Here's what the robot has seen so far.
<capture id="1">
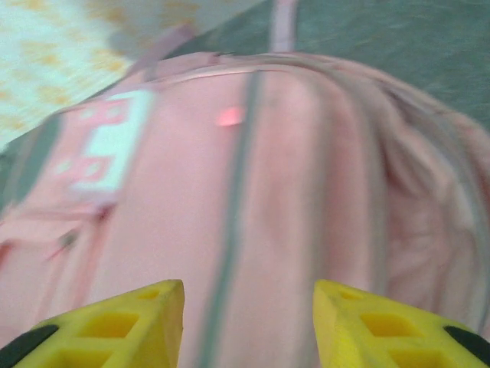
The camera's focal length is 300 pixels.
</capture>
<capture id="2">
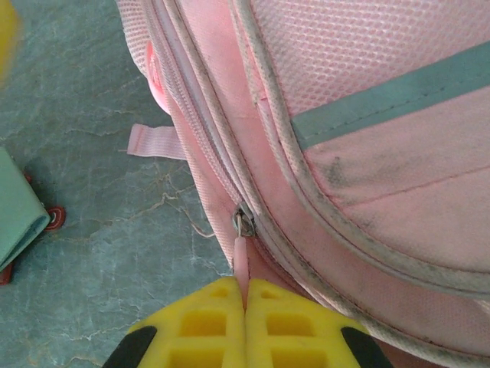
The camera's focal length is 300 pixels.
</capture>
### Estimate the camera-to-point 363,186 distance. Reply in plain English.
Its depth is about 10.3 centimeters.

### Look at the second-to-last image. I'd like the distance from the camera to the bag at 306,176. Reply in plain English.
Estimated at 16.7 centimeters.

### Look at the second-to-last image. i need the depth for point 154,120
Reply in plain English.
It's 24.1 centimeters away.

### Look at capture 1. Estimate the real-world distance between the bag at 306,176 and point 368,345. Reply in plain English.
~11.5 centimeters

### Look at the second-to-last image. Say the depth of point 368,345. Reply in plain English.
Somewhere near 5.8 centimeters.

